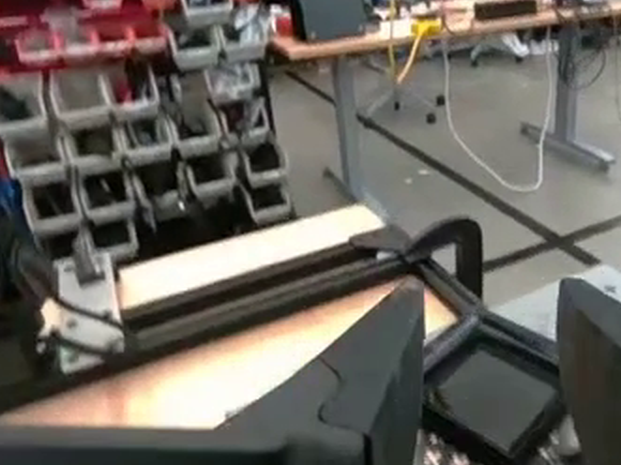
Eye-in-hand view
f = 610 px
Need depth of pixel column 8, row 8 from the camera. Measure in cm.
That's 192.2 centimeters.
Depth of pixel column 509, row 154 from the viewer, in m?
Roughly 2.909 meters from the viewpoint.
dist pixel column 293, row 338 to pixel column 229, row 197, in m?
Straight line: 1.727 meters.
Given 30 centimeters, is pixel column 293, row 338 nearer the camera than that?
no
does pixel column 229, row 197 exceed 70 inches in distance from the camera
yes
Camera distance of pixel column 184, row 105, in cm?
The camera is 214.0 centimeters from pixel column 184, row 105.
